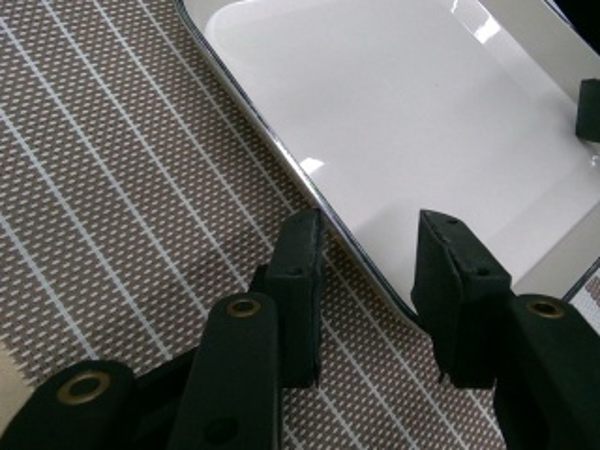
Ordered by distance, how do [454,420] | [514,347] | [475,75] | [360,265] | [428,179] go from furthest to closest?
[475,75] → [428,179] → [454,420] → [360,265] → [514,347]

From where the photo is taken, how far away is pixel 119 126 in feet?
0.393

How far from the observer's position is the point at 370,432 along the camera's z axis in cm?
11.1

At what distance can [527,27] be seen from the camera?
6.91 inches

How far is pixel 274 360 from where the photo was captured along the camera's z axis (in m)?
0.059

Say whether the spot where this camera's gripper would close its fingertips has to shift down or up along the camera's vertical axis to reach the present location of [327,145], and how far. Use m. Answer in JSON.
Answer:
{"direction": "up", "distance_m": 0.034}

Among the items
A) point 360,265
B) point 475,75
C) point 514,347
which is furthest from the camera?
point 475,75

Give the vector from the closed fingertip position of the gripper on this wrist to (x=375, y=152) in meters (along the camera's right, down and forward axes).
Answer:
(0.007, -0.033, 0.030)

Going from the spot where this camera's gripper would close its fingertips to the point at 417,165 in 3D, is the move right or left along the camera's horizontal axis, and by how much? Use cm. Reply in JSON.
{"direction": "right", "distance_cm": 2.3}

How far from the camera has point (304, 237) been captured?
8.8cm

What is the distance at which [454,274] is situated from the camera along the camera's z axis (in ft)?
0.240

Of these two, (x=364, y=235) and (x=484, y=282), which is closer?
(x=484, y=282)

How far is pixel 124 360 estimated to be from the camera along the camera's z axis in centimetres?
10.0

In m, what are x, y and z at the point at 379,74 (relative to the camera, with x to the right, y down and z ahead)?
(0.032, -0.061, 0.161)

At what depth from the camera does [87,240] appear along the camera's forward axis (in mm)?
107

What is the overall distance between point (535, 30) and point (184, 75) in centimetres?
15.4

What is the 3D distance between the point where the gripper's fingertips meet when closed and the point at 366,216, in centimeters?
1.7

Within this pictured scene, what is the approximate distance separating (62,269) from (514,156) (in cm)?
16.1

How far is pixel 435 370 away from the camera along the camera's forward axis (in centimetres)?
12.4

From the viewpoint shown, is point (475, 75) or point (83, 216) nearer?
point (83, 216)

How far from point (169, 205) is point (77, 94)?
0.041 m

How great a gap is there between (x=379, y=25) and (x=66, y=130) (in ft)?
0.408

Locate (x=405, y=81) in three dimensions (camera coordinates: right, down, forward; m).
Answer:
(0.044, -0.059, 0.163)

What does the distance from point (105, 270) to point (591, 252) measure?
5.96 inches

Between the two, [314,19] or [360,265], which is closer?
[360,265]

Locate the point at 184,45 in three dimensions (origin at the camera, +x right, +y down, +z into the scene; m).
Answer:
(-0.037, -0.058, 0.136)

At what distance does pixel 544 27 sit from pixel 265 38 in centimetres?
12.6
